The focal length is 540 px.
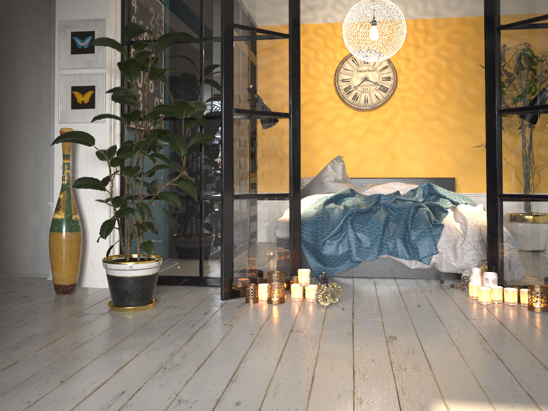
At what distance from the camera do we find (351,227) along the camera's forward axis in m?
4.12

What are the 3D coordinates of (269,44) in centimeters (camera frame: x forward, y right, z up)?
(357, -3, 109)

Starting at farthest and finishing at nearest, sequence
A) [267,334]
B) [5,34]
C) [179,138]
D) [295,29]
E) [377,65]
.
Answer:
[377,65], [5,34], [295,29], [179,138], [267,334]

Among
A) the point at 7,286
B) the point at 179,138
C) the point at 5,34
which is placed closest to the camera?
the point at 179,138

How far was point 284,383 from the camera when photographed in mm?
2119

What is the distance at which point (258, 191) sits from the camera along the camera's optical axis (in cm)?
357

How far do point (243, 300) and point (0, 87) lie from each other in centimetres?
270

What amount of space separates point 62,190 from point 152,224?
2.29 ft

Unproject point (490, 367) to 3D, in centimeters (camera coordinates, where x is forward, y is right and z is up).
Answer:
(229, 89, -67)

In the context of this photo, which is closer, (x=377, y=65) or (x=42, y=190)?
(x=42, y=190)

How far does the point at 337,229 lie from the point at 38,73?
269cm

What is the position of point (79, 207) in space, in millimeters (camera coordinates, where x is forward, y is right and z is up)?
(3867, -1401, -16)

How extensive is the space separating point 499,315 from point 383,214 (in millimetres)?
1337

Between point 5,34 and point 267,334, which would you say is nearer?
point 267,334

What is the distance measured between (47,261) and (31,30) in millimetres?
1877

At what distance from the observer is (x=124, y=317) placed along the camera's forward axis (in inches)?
121

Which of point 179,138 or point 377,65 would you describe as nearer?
point 179,138

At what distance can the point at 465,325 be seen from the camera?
115 inches

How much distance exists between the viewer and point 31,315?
3103 mm

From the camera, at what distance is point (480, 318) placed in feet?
10.0

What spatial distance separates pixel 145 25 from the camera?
12.7 feet

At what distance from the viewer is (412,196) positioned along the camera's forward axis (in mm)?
4633

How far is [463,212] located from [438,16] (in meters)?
2.97
